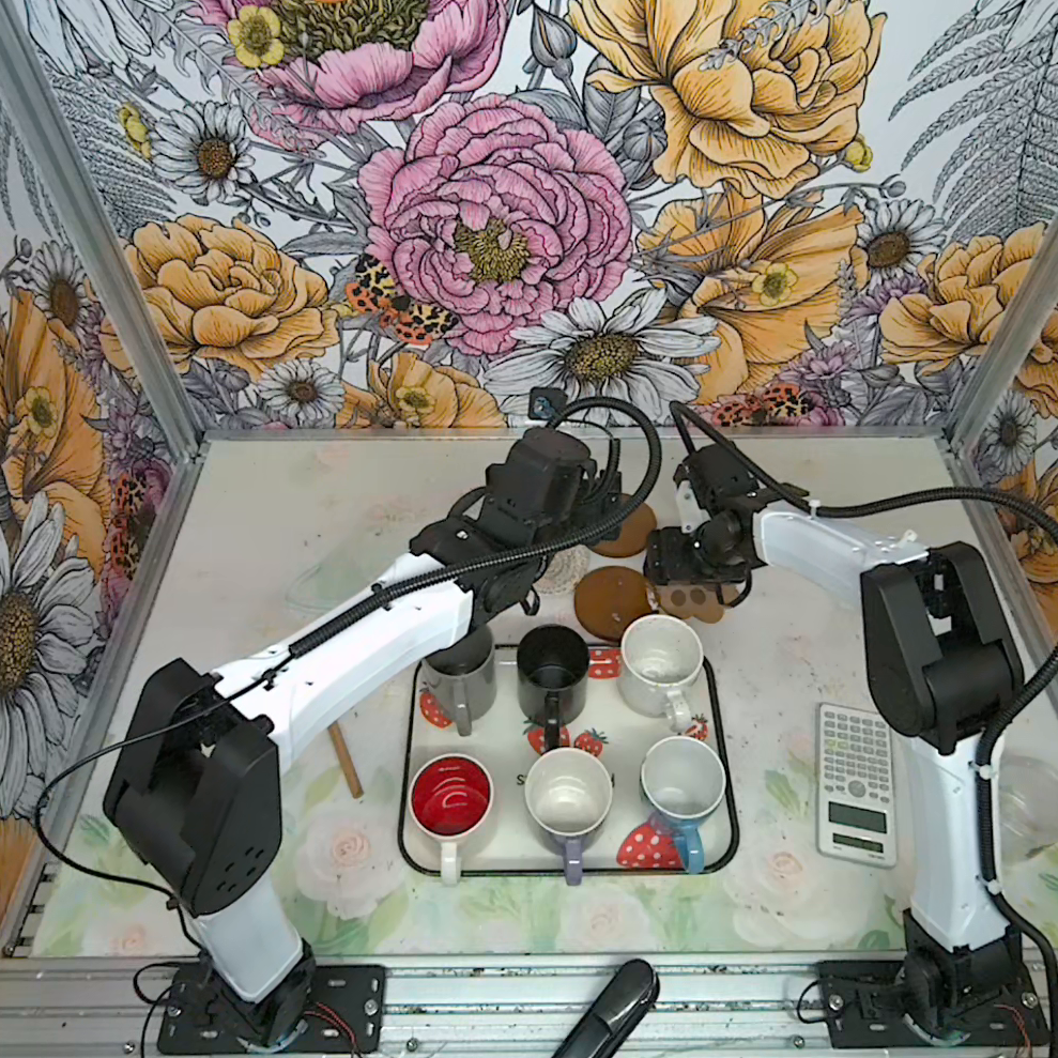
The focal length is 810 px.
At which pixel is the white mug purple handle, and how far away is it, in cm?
(567, 792), 87.8 cm
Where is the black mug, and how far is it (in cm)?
(552, 660), 93.1 cm
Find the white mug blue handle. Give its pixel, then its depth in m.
(681, 777), 0.872 m
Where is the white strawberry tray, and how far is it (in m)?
(612, 784), 0.802 m
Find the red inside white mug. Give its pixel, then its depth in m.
(450, 796), 0.860 m
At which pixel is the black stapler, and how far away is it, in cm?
(634, 990), 70.7 cm
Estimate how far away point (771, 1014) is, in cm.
76.6
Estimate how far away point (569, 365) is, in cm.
119.6
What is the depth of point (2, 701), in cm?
85.1
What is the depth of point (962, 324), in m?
1.15
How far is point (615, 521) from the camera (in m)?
0.61
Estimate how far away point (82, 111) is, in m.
0.92
